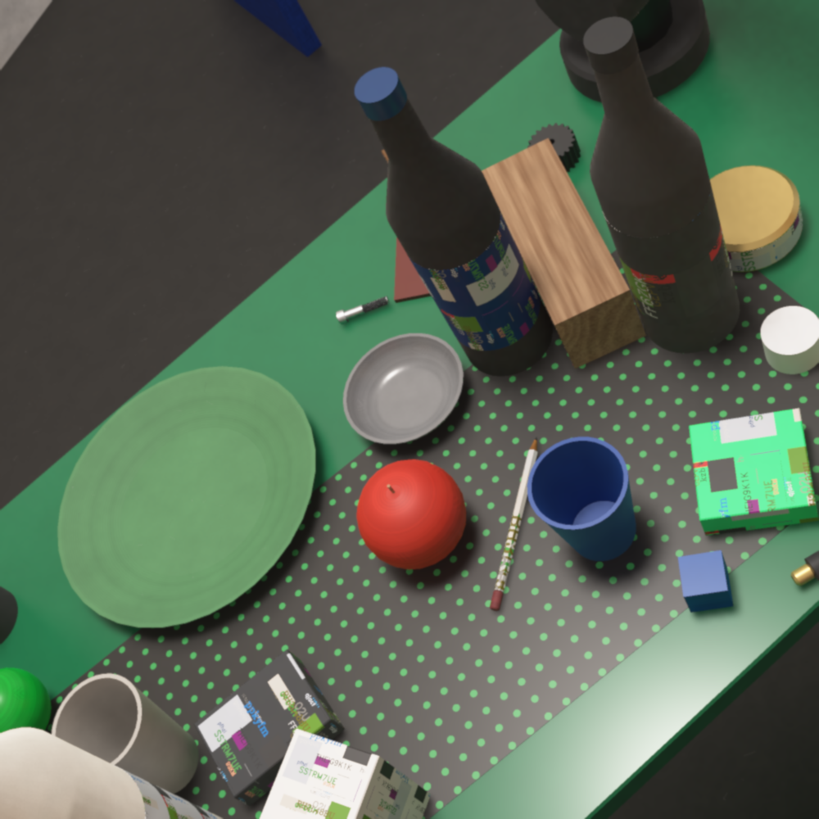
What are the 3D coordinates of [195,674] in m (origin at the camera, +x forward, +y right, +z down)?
(0.981, -0.169, 0.209)

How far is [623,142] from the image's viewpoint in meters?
0.80

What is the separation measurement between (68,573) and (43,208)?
6.289 ft

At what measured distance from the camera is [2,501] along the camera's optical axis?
7.840 feet

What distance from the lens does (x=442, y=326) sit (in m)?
1.07

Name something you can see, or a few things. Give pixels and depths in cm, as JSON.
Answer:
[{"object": "block", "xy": [564, 254], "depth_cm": 97.8}, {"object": "cup", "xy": [585, 495], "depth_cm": 92.1}]

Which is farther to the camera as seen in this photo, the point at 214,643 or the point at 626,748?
the point at 214,643

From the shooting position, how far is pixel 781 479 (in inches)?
33.89

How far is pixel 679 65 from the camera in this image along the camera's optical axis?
42.90 inches

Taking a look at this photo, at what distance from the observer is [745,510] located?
2.817 feet

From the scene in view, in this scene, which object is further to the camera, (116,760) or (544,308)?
(544,308)

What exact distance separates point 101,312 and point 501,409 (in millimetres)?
1718

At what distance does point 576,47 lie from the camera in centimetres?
113.0

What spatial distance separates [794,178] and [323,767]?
0.60 metres

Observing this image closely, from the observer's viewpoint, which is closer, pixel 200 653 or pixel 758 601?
pixel 758 601

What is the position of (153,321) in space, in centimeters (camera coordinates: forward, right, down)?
(249.0, -51.2, -17.6)

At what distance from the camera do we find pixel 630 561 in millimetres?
900

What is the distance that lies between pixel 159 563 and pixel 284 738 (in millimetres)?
218
